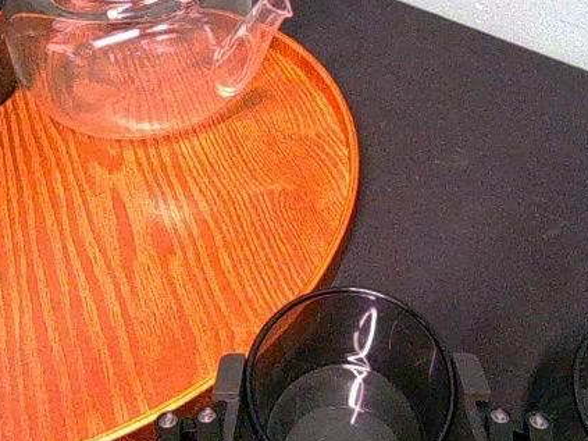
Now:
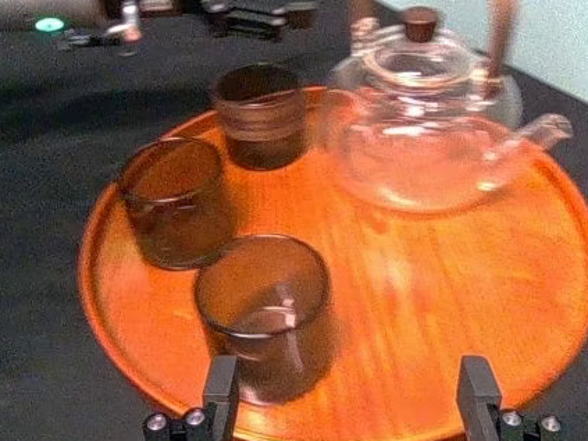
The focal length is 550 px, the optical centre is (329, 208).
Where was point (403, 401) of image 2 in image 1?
[143, 370]
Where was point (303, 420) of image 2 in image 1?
[13, 431]
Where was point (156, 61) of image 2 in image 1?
out of view
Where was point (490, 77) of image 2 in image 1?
out of view
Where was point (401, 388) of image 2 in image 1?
[139, 356]
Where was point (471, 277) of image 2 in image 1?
[222, 201]
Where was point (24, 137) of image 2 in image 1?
out of view
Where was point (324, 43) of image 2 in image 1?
out of view
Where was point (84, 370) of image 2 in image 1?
out of view
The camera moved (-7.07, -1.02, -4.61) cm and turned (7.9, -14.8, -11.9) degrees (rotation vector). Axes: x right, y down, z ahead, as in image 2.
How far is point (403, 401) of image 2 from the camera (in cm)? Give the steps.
In image 1: (143, 370)
Lens distortion: small
Corrected for the turn = (143, 370) rotated by (-7.9, 14.8, 11.9) degrees = (250, 416)
Parallax in x = 250 - 403 = -153 px
Pixels from centre = 250 - 329 = -79 px
Depth = (focal length * move right - pixels from centre * move ahead) / parallax = (550 * (-7.07) - (-79) * (-4.61)) / (-153) = (-3888.5 - 364.19) / (-153) = -4252.69 / (-153) = 27.8 cm
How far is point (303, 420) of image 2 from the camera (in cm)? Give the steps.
In image 1: (13, 431)
Lens distortion: small
Corrected for the turn = (13, 431) rotated by (-7.9, 14.8, 11.9) degrees = (126, 439)
Parallax in x = 126 - 303 = -177 px
Pixels from centre = 126 - 329 = -203 px
Depth = (focal length * move right - pixels from centre * move ahead) / parallax = (550 * (-7.07) - (-203) * (-4.61)) / (-177) = (-3888.5 - 935.83) / (-177) = -4824.33 / (-177) = 27.3 cm
